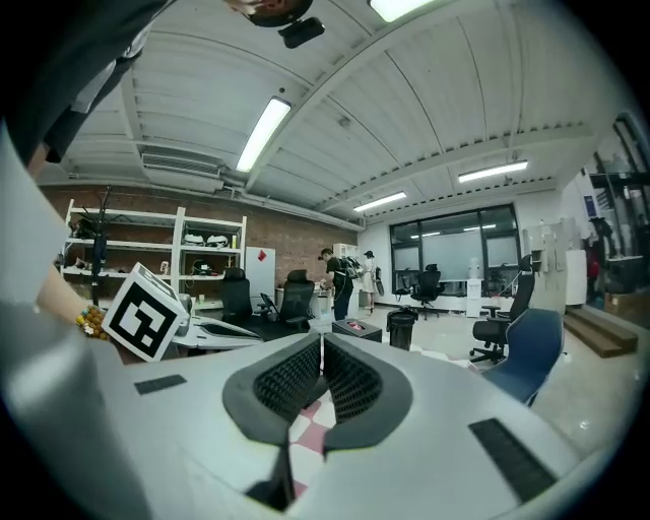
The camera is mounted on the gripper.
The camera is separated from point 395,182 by 8.3 feet.
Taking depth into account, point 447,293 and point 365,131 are 13.8 feet apart.
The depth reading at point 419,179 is 8.8 feet.
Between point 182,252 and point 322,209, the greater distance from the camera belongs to point 322,209.
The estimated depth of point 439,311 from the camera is 10.9 feet.
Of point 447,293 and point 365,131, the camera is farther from point 447,293.
